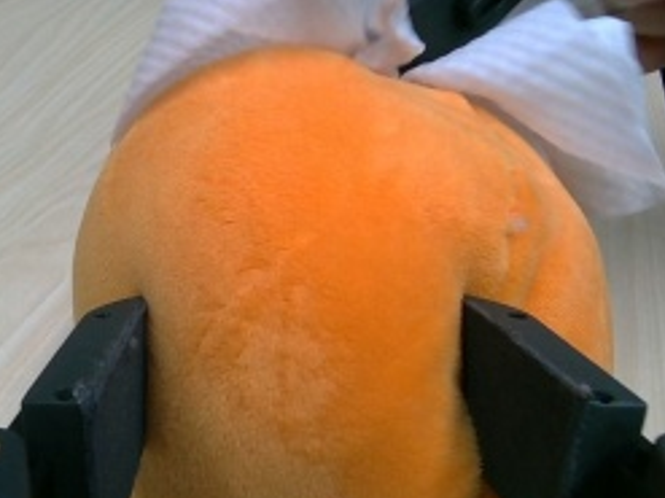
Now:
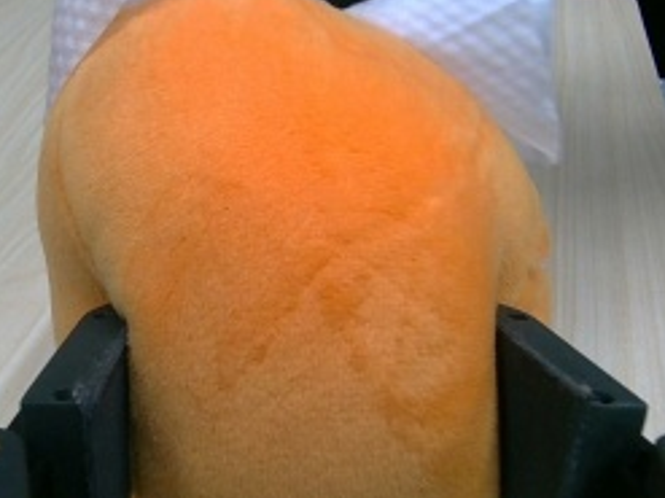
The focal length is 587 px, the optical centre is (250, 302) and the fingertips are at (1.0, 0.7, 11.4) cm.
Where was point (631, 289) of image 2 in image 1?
[640, 333]
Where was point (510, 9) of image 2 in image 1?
[577, 46]
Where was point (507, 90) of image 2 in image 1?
[586, 122]
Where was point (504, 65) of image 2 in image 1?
[580, 100]
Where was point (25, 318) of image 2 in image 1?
[43, 284]
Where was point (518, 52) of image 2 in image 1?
[593, 86]
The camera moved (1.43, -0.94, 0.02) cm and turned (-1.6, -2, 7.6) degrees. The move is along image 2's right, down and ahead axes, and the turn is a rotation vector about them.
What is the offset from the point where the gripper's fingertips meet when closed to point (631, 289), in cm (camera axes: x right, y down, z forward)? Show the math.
Match in image 1: (640, 333)
Lens distortion: small
Corrected for the turn = (640, 333) rotated by (1.6, 2, -7.6) degrees = (670, 263)
Shift in x = 670 - 631 = 39 px
Pixels from centre = 670 - 250 = 420 px
Depth = (focal length * move right - pixels from centre * move ahead) / shift = (587 * 1.43 - 420 * 0.02) / 39 = (839.41 - 8.4) / 39 = 831.01 / 39 = 21.3 cm
Right of the camera ≈ 14.0 cm
Down from the camera ≈ -0.5 cm
From the fingertips = (right, down, depth) - fingertips = (14.0, -0.5, 21.3) - (1.0, 0.7, 11.4) = (13.0, -1.2, 9.9) cm
Between the fingers? no
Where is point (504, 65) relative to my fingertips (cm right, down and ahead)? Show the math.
Match in image 1: (580, 100)
Lens distortion: small
Corrected for the turn = (580, 100) rotated by (1.6, 2, -7.6) degrees = (579, 33)
Shift in x = 579 - 504 = 75 px
Pixels from centre = 579 - 250 = 329 px
Depth = (focal length * move right - pixels from centre * move ahead) / shift = (587 * 1.43 - 329 * 0.02) / 75 = (839.41 - 6.58) / 75 = 832.83 / 75 = 11.1 cm
Right of the camera = (x - centre x) * depth / focal length = (504 - 250) * 11.1 / 587 = 4.8 cm
Down from the camera = (y - centre y) * depth / focal length = (65 - 302) * 11.1 / 587 = -4.5 cm
From the fingertips = (right, down, depth) - fingertips = (4.8, -4.5, 11.1) - (1.0, 0.7, 11.4) = (3.8, -5.2, -0.3) cm
Between the fingers? no
